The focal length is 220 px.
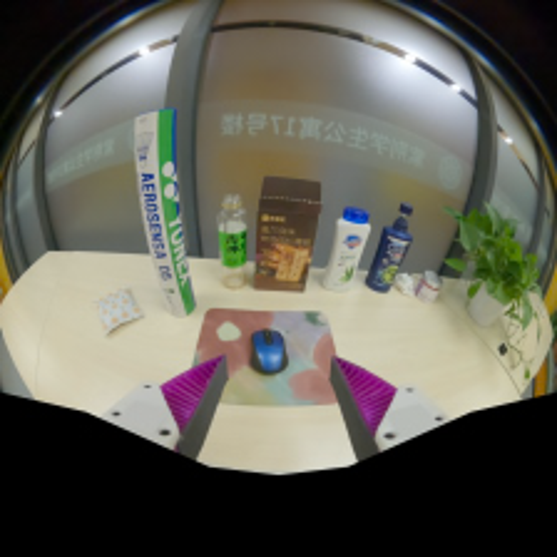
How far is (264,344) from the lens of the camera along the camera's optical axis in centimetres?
34.6

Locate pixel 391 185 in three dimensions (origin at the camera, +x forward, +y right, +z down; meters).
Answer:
(0.542, 0.335, -0.275)

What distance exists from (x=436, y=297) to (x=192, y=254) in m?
0.774

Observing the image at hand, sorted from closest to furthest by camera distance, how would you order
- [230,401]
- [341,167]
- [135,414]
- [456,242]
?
[135,414]
[230,401]
[341,167]
[456,242]

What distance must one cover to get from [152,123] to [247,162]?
36.1 cm

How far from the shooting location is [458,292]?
573 mm

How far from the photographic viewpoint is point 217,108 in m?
0.424

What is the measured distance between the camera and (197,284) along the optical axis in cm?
50.5

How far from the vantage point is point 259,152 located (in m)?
0.511

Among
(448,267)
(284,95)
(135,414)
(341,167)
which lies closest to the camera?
(135,414)

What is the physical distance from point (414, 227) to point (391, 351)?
460mm

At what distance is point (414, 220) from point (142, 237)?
0.943 m

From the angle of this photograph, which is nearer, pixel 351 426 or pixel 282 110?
pixel 351 426

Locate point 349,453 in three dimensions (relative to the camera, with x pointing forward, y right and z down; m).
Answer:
(0.226, 0.104, 0.261)

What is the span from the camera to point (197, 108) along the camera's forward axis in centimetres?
41.8

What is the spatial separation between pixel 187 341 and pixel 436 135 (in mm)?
865

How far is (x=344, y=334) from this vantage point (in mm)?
419

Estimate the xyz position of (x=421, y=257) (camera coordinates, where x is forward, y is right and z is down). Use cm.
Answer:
(69.3, 53.9, -7.7)

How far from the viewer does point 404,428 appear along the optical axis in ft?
0.200

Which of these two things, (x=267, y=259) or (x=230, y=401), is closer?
(x=230, y=401)

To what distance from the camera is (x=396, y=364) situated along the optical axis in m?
0.360

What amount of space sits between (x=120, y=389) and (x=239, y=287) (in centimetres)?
35.0

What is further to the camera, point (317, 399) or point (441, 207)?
point (441, 207)
